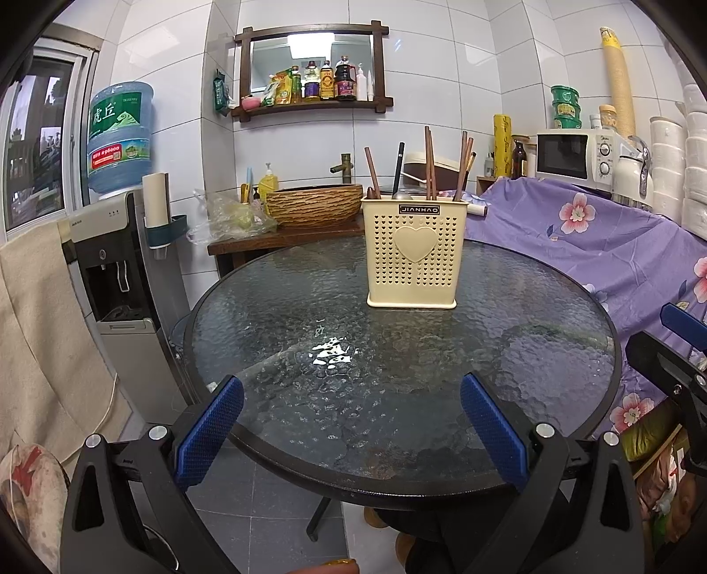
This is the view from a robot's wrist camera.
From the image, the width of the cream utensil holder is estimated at 0.130 m.
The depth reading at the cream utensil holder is 0.344 m.
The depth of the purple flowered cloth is 0.781 m.
